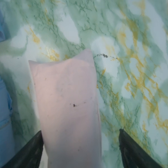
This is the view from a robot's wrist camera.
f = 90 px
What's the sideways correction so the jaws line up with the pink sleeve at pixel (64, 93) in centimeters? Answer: 1.3 centimeters to the left
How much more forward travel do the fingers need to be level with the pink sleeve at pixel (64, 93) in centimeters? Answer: about 0.6 centimeters
